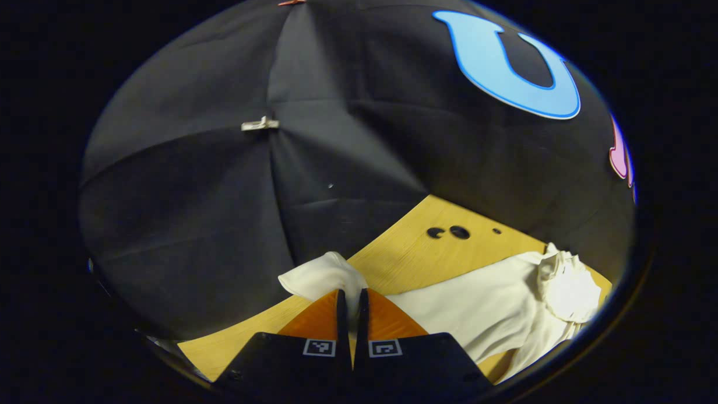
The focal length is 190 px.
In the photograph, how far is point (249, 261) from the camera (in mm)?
469

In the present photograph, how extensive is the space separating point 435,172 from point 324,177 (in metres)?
0.307

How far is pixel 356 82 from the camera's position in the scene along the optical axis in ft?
1.233

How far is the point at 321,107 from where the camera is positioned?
41.0 centimetres

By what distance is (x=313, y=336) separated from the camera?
0.225ft

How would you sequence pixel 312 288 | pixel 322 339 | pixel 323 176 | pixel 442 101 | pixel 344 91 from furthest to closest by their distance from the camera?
pixel 323 176 > pixel 344 91 > pixel 442 101 > pixel 312 288 > pixel 322 339

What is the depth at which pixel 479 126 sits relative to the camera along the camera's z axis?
0.296m

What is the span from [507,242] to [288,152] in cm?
63.0

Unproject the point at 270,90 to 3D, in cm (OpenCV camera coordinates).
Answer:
(-21.3, -31.2, 34.1)

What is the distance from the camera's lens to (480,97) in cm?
24.8

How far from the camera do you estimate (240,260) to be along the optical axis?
446 mm

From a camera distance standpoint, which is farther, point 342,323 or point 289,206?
point 289,206

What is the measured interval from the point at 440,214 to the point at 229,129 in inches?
22.93

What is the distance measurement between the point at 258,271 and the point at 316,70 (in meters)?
0.687

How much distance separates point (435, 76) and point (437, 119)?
0.114m

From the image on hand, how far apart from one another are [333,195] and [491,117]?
1.589ft

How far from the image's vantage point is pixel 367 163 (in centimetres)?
50.8

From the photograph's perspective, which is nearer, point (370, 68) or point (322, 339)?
point (322, 339)

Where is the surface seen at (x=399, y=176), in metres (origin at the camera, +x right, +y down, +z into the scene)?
(0.117, -0.085, 0.525)

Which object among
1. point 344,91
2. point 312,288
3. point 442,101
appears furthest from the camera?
point 344,91

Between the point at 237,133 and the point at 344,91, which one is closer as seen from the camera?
the point at 237,133

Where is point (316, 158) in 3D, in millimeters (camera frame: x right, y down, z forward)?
(-115, -135, 482)

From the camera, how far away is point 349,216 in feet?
1.972
